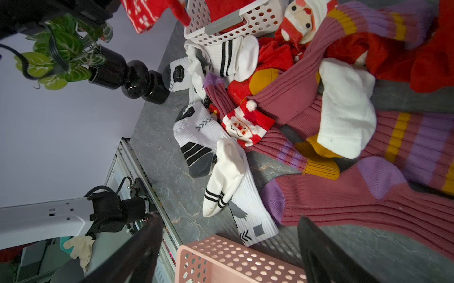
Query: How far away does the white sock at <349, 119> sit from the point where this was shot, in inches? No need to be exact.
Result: 8 in.
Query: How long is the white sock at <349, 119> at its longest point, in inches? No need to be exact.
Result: 4 in.
